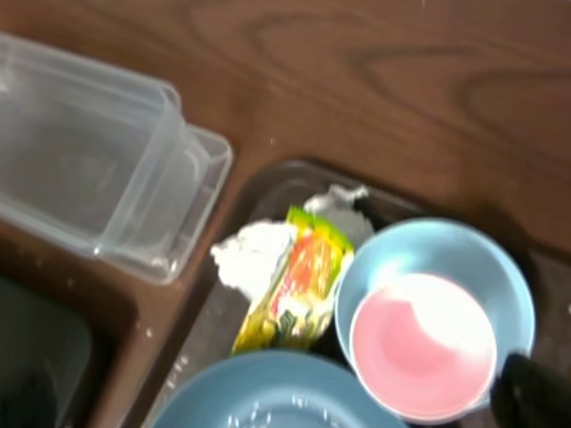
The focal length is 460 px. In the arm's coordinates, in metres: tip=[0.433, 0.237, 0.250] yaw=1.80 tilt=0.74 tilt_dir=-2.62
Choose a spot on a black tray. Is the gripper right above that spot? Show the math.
Black tray: pixel (570, 285)
Going straight down, the gripper lands at: (348, 371)
Offset right in the image ~ 0.146 m
Offset up in the image ~ 0.054 m
Image right, in the arm's axes = (cos(yaw), sin(yaw)) = (cos(1.80), sin(1.80)) = (-0.227, 0.974)
Image up, in the arm's axes = (-sin(yaw), cos(yaw)) = (-0.974, -0.227)
Move = offset right * image right + offset up * image up = 0.146 * (-0.227, 0.974) + 0.054 * (-0.974, -0.227) = (-0.086, 0.130) m
Target = tip + move = (0.433, 0.237) + (-0.086, 0.130) = (0.347, 0.367) m
Length of the move = sqrt((-0.086)**2 + 0.130**2) = 0.156 m
Lined up (within 0.02 m)? 0.156 >= 0.02, so no
